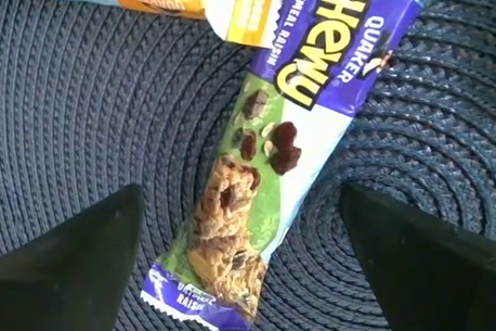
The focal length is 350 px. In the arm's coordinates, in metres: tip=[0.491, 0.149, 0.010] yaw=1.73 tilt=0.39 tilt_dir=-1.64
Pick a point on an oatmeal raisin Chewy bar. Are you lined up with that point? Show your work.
Oatmeal raisin Chewy bar: pixel (277, 147)
Going straight down, the gripper lands at: (247, 195)
Offset right in the image ~ 0.010 m
Offset up in the image ~ 0.019 m
Image right, in the arm's axes = (cos(yaw), sin(yaw)) = (cos(1.73), sin(1.73)) = (-0.159, 0.987)
Image up, in the arm's axes = (-sin(yaw), cos(yaw)) = (-0.987, -0.159)
Move = offset right * image right + offset up * image up = 0.010 * (-0.159, 0.987) + 0.019 * (-0.987, -0.159) = (-0.020, 0.007) m
Target = tip + move = (0.491, 0.149) + (-0.020, 0.007) = (0.471, 0.156) m
Distance to move = sqrt((-0.020)**2 + 0.007**2) = 0.021 m
Lined up (within 0.02 m)? 0.021 >= 0.02, so no
